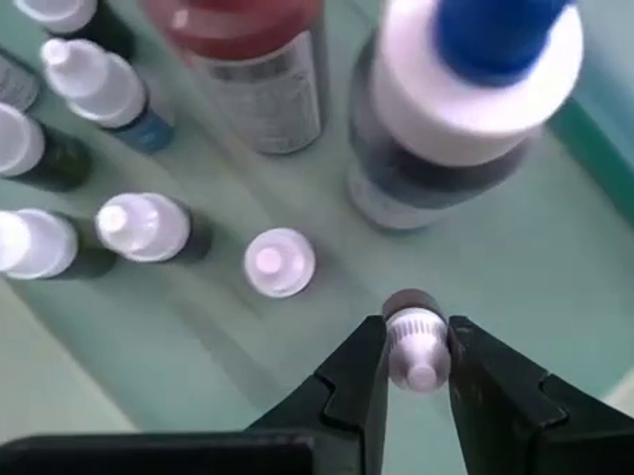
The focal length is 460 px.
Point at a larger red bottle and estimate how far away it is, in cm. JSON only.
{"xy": [248, 43], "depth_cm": 8.3}
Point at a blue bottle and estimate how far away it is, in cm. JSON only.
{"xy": [464, 79], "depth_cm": 6.0}
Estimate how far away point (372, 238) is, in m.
0.16
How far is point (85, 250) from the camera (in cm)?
13.1
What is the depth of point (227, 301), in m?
0.15
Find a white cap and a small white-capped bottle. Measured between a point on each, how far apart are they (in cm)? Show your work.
White cap: at (279, 256), depth ≈ 11.8 cm
Small white-capped bottle: at (27, 242), depth ≈ 10.9 cm
Gap in the image plane ≈ 5.9 cm
Depth gap = 11.8 - 10.9 = 0.9 cm
Straight-line distance = sqrt(gap in the image plane^2 + depth gap^2) = sqrt(5.9^2 + 0.9^2) = 6.0 cm
